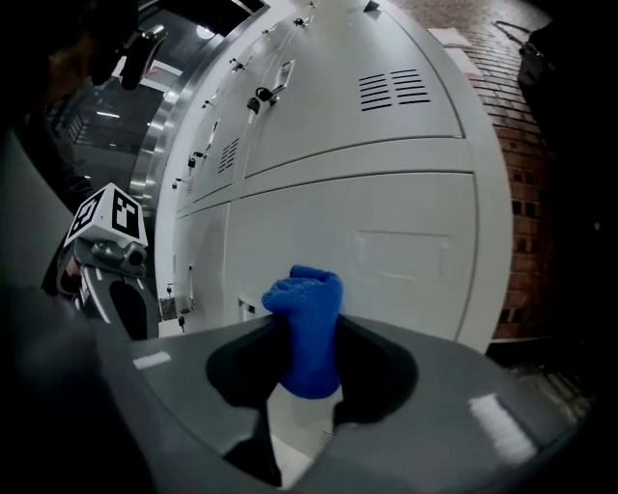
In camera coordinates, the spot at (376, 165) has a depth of 10 centimeters.
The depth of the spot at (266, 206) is 17 centimeters.
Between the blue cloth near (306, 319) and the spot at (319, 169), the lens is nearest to the blue cloth near (306, 319).
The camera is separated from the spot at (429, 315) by 8 centimeters.
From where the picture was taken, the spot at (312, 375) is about 8 centimeters away.
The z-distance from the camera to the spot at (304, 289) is 9 centimeters.
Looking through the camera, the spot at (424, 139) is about 8 centimeters away.
